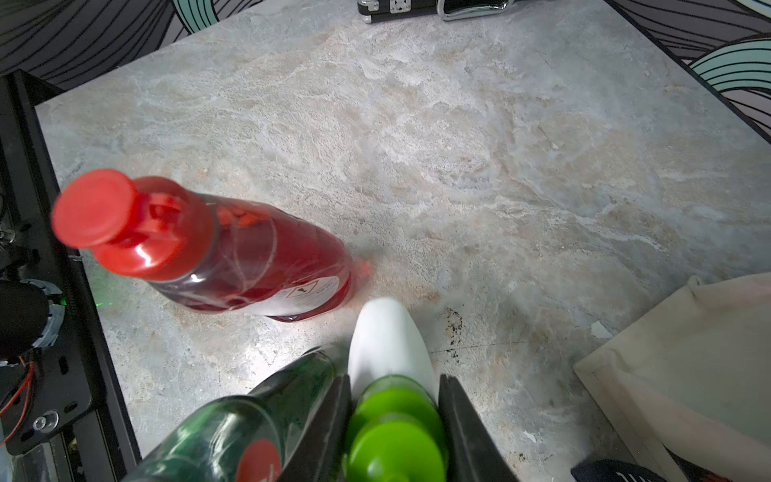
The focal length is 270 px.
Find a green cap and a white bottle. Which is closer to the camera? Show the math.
Green cap: at (394, 440), depth ≈ 6.1 cm
White bottle: at (389, 350), depth ≈ 10.0 cm
Comparison: 6.1 < 10.0
Closer to the camera: green cap
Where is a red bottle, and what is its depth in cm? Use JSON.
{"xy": [223, 253], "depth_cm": 9.7}
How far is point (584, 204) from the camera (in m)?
0.296
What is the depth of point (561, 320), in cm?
26.2
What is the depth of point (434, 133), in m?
0.325
